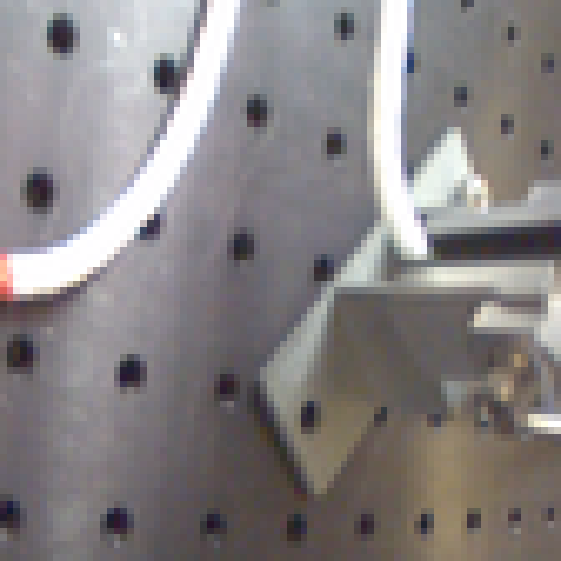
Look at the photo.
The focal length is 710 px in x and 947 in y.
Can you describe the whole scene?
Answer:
A grey metal surface covered in rows of dark round holes fills most of the view. Two white tubes or cables come down from the top, one curving to the left edge and the other reaching an angular grey metal piece on the right. The picture is rather blurry, and some smaller metal parts can be seen at the right edge.
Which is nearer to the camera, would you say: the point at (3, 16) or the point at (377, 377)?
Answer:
the point at (3, 16)
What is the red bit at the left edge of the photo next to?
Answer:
It is right next to the end of the curved white tube or cable.
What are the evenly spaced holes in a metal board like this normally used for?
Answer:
They are normally used for fastening or mounting parts onto the board.
